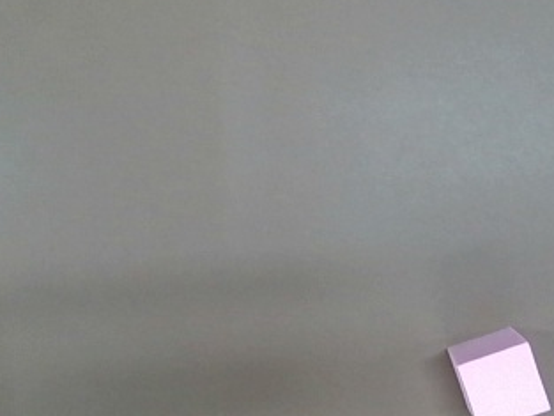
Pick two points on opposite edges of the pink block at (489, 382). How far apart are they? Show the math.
Physical size ≈ 6.4 cm
Edges: (462, 392), (537, 366)
Size in the image = √((537 − 462)² + (392 − 366)²) = 79 px
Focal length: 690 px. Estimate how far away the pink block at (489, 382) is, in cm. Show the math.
Depth = focal length × physical size ÷ size in the image = 690 × 6.4 ÷ 79 = 55.9 cm
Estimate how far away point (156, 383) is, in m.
0.621
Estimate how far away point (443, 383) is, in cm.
61.5
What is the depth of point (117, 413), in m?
0.625
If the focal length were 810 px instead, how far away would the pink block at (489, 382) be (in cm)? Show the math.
Depth = focal length × physical size ÷ size in the image = 810 × 6.4 ÷ 79 = 65.6 cm
